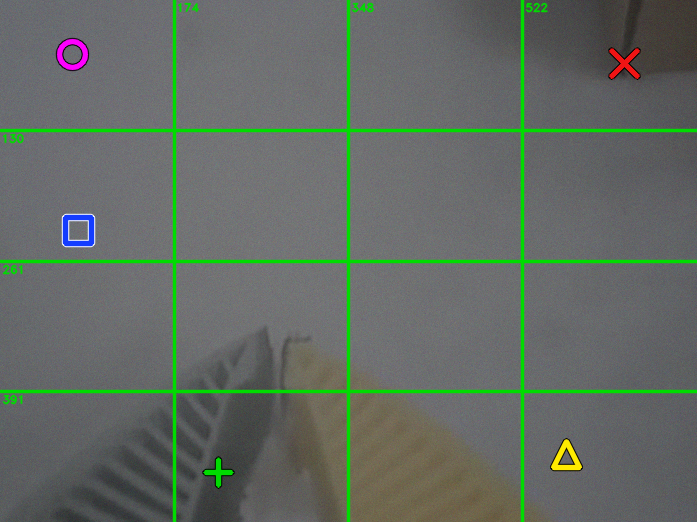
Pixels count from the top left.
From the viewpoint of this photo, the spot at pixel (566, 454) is 160 mm away.
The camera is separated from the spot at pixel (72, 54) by 221 mm.
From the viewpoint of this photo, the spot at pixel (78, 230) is 198 mm away.
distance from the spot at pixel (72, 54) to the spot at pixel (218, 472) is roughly 156 mm
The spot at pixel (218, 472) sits 104 mm from the camera.
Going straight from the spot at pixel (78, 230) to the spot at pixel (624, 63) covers 135 mm.
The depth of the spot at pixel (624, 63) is 183 mm.
